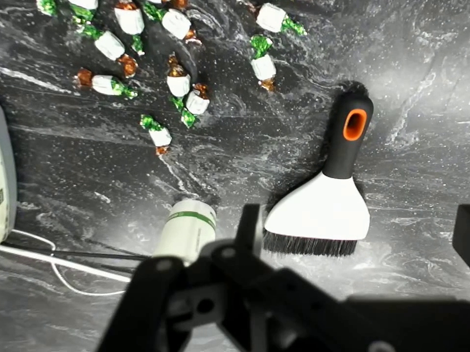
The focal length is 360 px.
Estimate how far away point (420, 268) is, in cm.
63.8
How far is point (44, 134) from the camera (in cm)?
41.5
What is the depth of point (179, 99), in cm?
37.7
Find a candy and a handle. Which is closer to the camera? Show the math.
Candy: pixel (159, 132), depth ≈ 40.1 cm
Handle: pixel (355, 109), depth ≈ 36.2 cm
Comparison: 36.2 < 40.1
Closer: handle
